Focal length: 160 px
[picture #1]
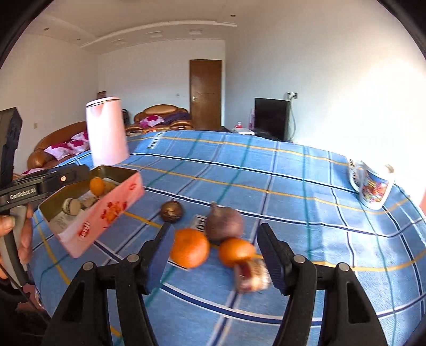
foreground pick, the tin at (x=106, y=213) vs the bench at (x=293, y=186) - The tin
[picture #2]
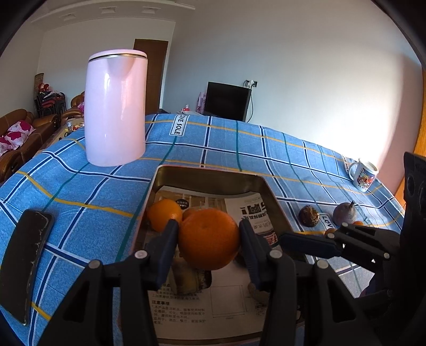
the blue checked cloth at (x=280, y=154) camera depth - 414 mm
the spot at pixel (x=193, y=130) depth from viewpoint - 403 mm
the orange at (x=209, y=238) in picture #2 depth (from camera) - 100 mm
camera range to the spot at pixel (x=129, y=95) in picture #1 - 3432 mm
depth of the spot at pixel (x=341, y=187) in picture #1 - 315 mm
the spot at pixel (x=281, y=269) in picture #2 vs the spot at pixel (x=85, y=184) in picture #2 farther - The spot at pixel (x=85, y=184) in picture #2
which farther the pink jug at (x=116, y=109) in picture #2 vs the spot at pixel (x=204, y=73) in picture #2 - The spot at pixel (x=204, y=73) in picture #2
